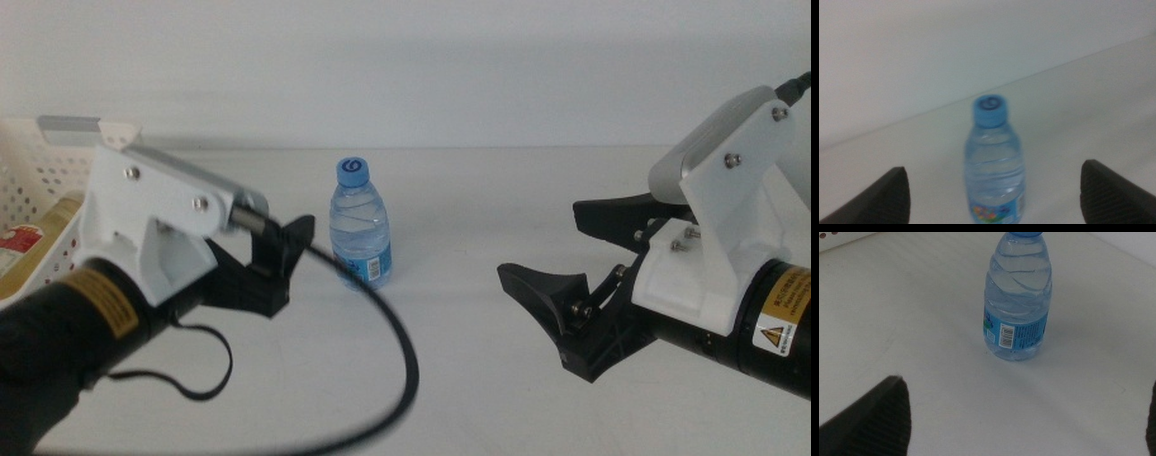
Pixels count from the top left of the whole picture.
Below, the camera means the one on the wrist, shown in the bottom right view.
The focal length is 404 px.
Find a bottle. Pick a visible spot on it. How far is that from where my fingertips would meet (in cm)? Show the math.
Where the fingertips would meet: at (1032, 402), depth ≈ 11.9 cm
Bottle: at (1018, 287), depth ≈ 35.8 cm
Forward = object depth − fingertip depth = 35.8 − 11.9 = 23.9 cm
Right of the fingertips ≈ 0.0 cm
Down from the fingertips ≈ -3.8 cm
Total distance = √(forward² + right² + down²) = √(23.9² + 0.0² + (-3.8)²) = 24.2 cm
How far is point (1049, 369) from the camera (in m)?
0.418
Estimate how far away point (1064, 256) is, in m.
0.563
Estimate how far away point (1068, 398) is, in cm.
39.4
